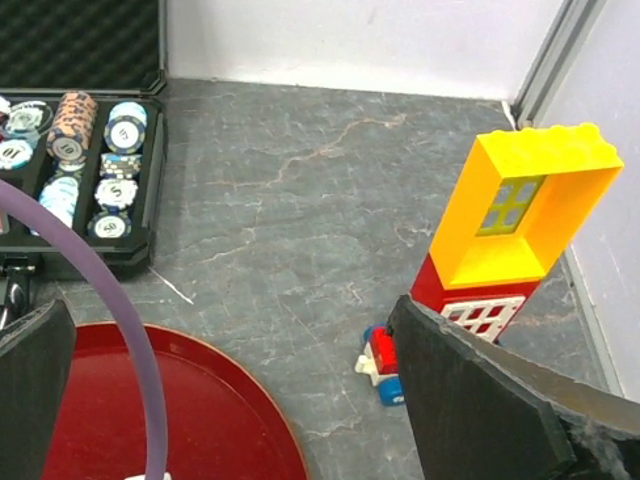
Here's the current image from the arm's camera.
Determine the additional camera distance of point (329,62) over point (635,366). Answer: ~18.2 cm.
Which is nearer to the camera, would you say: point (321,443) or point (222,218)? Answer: Point (321,443).
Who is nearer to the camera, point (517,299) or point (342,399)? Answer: Point (517,299).
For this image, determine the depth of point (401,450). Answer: ~43.9 cm.
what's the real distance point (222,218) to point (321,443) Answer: ~24.0 cm.
